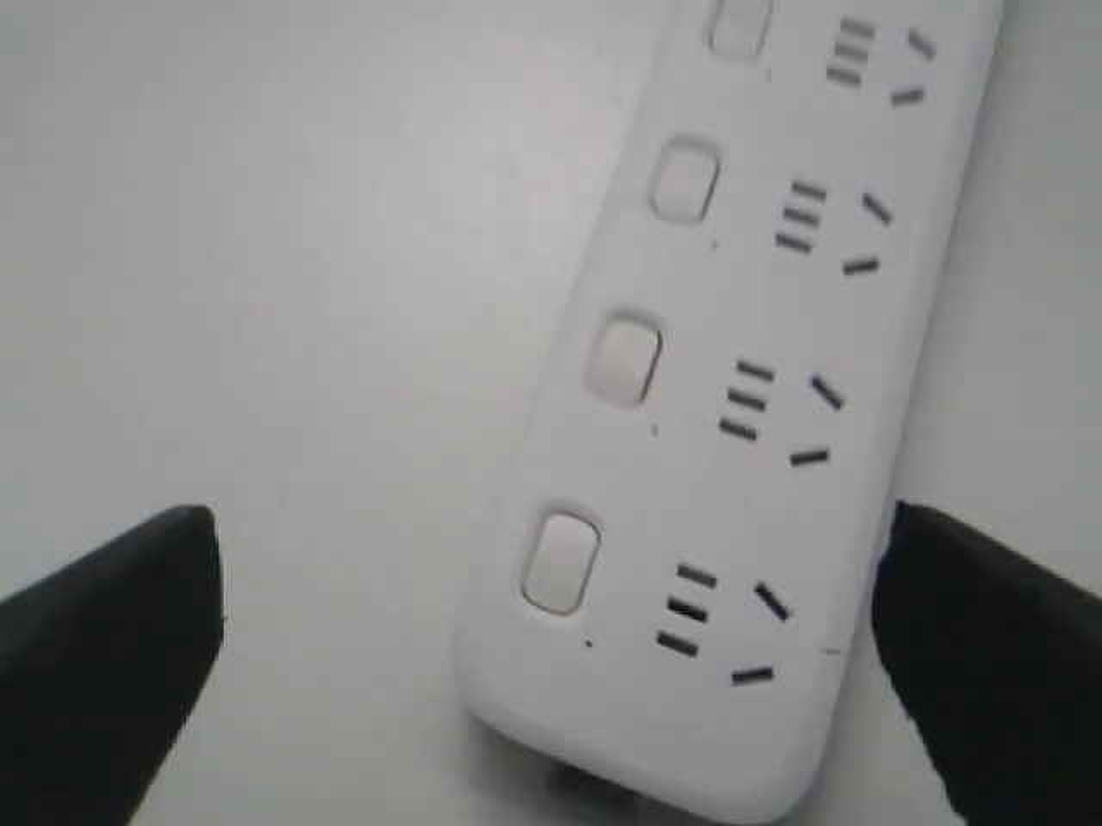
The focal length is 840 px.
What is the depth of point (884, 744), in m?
0.184
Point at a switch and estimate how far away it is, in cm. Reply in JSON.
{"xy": [563, 551], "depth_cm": 16.9}
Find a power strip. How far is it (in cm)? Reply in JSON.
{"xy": [660, 618], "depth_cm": 16.4}
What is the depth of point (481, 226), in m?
0.226
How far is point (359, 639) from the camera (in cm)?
19.5
